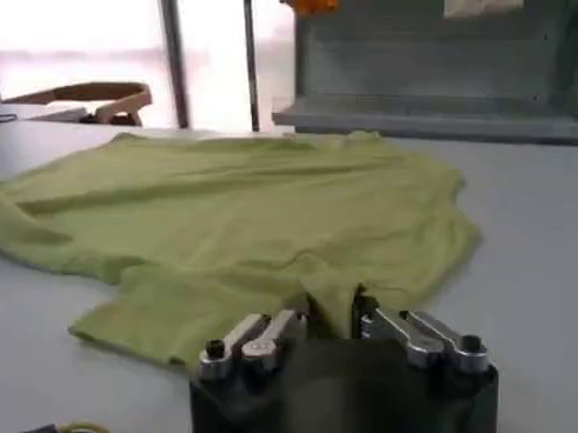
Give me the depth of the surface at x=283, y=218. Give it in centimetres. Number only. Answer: 34.7
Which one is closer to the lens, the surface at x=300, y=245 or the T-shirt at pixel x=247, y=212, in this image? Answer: surface at x=300, y=245
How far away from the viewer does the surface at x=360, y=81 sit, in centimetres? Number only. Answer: 146.7
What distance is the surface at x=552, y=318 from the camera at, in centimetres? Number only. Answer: 20.9
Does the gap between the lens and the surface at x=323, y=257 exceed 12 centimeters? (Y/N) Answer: Y.
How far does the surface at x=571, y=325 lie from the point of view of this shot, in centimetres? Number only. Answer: 20.3
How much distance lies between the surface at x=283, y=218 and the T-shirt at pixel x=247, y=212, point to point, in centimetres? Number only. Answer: 3.6
